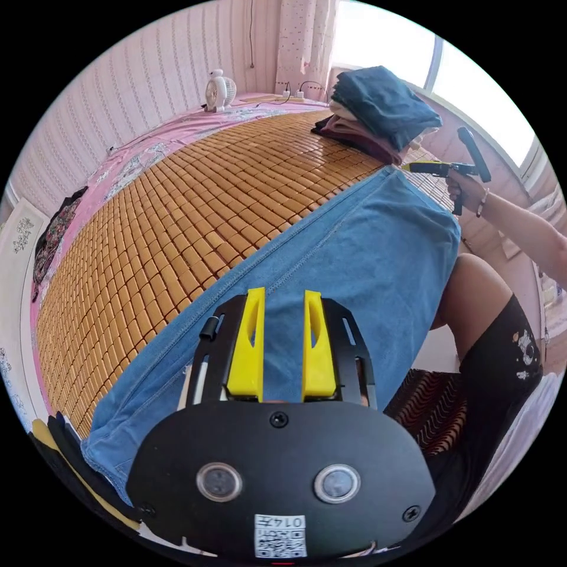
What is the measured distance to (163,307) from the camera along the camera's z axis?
8.66 inches

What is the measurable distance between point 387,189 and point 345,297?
32.1 cm

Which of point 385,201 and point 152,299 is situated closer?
point 152,299

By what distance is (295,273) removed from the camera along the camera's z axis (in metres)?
0.231

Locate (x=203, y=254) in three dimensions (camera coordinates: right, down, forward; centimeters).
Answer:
(-13.8, -5.7, 25.7)

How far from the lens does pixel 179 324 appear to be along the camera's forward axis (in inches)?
7.96

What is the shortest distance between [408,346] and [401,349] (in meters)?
0.015

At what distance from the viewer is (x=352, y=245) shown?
0.254 meters

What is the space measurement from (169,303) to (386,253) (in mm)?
366

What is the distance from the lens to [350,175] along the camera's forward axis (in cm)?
34.0

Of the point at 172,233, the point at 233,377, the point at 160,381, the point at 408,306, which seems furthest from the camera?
the point at 172,233

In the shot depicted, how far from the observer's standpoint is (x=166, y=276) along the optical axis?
0.793ft

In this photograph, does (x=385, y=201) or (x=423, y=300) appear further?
(x=385, y=201)

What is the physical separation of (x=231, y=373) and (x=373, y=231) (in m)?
0.307

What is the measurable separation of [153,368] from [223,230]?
0.833 ft

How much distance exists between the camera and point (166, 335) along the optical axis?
0.195m

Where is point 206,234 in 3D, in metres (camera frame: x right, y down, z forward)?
(-0.145, -0.100, 0.274)

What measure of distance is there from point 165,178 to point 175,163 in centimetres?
10.0

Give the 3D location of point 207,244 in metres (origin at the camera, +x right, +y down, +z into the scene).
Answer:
(-0.136, -0.076, 0.264)

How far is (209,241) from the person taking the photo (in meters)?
0.267

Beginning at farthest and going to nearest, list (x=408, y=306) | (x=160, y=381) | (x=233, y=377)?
(x=408, y=306), (x=160, y=381), (x=233, y=377)

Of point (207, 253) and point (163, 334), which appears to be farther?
point (207, 253)

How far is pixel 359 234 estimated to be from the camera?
263 mm
